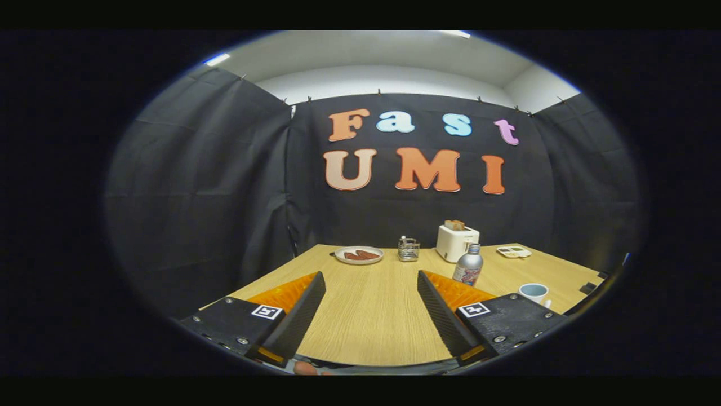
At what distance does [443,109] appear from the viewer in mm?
775

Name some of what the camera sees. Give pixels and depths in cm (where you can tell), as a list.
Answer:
- white toaster (455, 241): 59.5 cm
- silver bottle (469, 265)
- wooden table (371, 315): 33.6 cm
- white cup (534, 293)
- plate (359, 255): 70.3 cm
- small wire rack (409, 248)

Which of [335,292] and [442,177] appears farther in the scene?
[442,177]

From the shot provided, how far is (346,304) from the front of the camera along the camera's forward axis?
38.2cm

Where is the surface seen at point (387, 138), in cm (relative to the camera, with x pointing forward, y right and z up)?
(84.0, 11.6, 40.6)

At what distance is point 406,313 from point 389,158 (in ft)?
2.450

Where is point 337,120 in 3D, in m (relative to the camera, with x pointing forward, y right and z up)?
(0.882, -0.143, 0.558)

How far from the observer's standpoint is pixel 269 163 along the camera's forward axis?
2.770 ft

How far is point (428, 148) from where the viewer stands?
80.6cm

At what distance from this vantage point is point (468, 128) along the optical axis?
758 millimetres

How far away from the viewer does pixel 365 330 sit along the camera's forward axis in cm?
28.1

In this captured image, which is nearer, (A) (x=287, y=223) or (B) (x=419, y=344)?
(B) (x=419, y=344)

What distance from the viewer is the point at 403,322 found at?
30.6 cm

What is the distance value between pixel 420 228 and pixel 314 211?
1.804 ft

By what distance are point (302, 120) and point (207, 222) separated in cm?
80.8

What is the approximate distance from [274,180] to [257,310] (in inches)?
37.66

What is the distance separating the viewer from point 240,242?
0.696 m

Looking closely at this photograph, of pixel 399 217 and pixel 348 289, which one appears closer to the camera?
pixel 348 289
